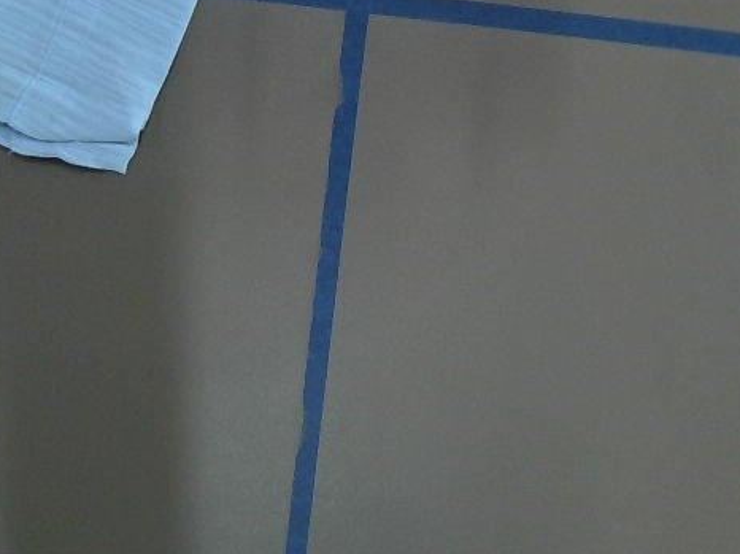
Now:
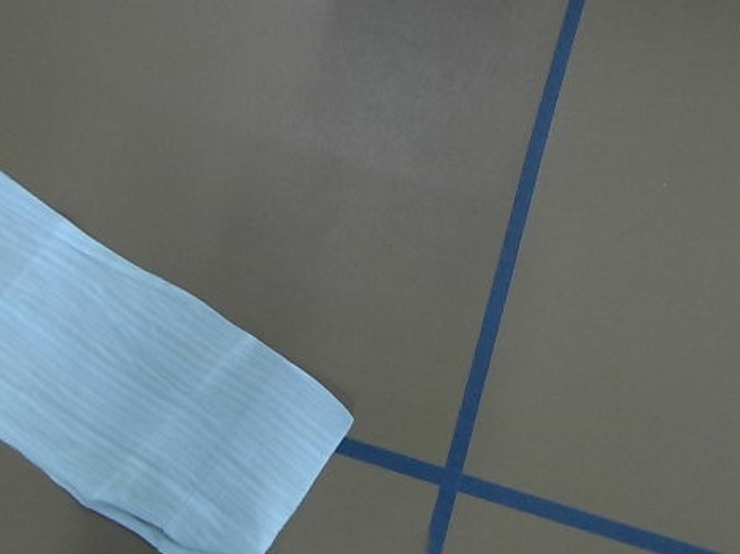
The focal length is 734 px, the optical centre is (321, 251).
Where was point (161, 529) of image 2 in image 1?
[6, 124]
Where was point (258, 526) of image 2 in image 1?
[125, 99]
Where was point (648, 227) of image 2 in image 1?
out of view
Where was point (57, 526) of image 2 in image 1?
out of view
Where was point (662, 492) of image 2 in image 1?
out of view
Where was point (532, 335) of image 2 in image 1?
out of view
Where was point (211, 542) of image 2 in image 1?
[72, 129]
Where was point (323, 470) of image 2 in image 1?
[195, 18]
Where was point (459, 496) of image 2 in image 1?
[372, 17]
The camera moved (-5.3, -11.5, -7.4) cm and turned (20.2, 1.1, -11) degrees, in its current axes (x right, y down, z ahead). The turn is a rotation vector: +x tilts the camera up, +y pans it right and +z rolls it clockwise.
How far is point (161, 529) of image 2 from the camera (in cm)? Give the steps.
Match in image 1: (6, 124)
Lens distortion: small
With the camera's turn undone = (6, 124) rotated by (-20.2, -1.1, 11) degrees = (-2, 324)
Parallax in y = 324 - 529 = -205 px
Pixels from centre = 324 - 251 = 73 px
Depth = (focal length * move down - pixels from centre * move ahead) / parallax = (734 * (-11.5) - 73 * (-7.4)) / (-205) = (-8441 - (-540.2)) / (-205) = -7900.8 / (-205) = 38.5 cm
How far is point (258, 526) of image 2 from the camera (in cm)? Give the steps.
Match in image 1: (125, 99)
Lens distortion: small
With the camera's turn undone = (125, 99) rotated by (-20.2, -1.1, 11) degrees = (121, 323)
Parallax in y = 323 - 526 = -203 px
Pixels from centre = 323 - 251 = 72 px
Depth = (focal length * move down - pixels from centre * move ahead) / parallax = (734 * (-11.5) - 72 * (-7.4)) / (-203) = (-8441 - (-532.8)) / (-203) = -7908.2 / (-203) = 39.0 cm
